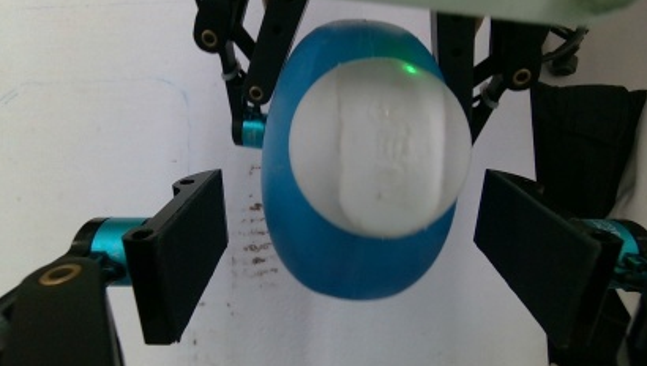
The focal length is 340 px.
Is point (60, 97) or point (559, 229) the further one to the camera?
point (60, 97)

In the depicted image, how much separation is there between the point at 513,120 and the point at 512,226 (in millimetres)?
241

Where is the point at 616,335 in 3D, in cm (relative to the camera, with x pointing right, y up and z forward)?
(32.2, -16.8, 37.6)

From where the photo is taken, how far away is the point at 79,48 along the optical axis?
310 millimetres

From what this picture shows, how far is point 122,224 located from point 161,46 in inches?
11.14

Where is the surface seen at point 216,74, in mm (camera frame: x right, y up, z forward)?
(-95, 97, 305)

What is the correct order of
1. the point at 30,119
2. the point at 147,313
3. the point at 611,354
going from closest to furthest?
1. the point at 147,313
2. the point at 30,119
3. the point at 611,354

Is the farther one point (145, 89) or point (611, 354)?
point (611, 354)

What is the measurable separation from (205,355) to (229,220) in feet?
0.374

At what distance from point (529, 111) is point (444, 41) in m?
0.211

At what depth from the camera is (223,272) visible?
0.290 meters

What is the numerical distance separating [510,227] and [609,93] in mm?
451

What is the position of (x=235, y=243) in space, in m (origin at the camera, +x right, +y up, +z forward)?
(-0.075, -0.052, 0.292)

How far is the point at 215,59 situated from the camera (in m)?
0.306

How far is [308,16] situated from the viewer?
0.306 m

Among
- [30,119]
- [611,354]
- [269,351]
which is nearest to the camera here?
[269,351]

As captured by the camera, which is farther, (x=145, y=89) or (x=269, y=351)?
(x=145, y=89)

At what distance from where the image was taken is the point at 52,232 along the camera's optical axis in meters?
0.296

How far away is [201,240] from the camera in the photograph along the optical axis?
0.288ft

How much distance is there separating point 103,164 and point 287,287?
0.196 metres

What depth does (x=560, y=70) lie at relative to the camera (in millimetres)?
938

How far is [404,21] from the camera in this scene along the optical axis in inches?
11.95

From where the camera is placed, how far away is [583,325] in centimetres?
7.0
